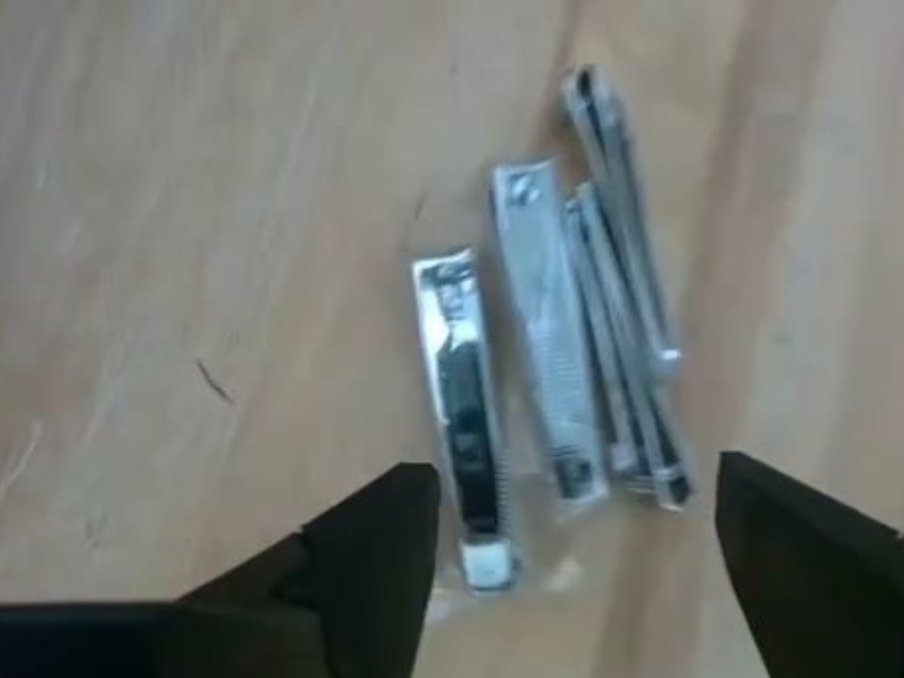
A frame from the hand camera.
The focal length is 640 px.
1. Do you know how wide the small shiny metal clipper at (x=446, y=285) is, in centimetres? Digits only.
1.3
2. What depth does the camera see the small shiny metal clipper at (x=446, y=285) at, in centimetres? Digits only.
14.9
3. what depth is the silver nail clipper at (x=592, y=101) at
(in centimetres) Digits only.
16.0
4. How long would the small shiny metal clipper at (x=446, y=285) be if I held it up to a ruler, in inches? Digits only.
3.0
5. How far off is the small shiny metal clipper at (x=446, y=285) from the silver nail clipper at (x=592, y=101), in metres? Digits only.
0.060
